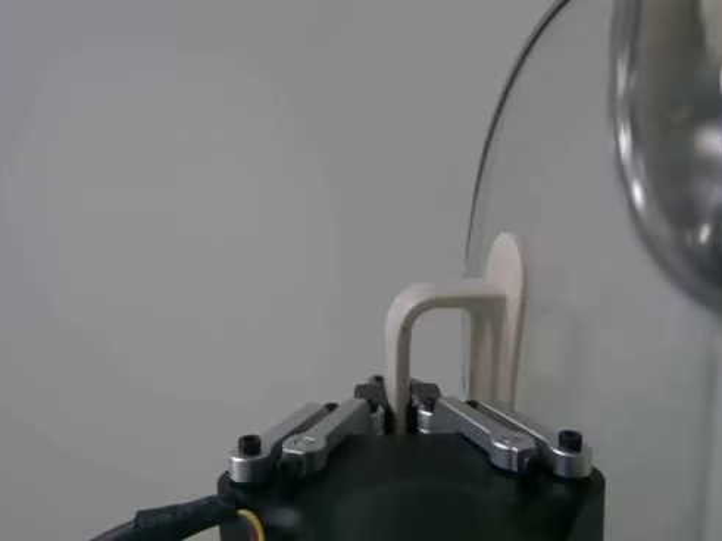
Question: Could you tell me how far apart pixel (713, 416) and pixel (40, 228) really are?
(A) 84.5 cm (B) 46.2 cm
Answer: A

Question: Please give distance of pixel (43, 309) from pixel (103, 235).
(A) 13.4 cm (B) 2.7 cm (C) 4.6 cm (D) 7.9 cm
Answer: A

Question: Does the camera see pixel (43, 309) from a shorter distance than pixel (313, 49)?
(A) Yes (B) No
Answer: B

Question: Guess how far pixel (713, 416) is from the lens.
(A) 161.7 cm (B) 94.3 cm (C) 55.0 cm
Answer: C

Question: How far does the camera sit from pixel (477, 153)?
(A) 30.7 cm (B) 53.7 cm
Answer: B

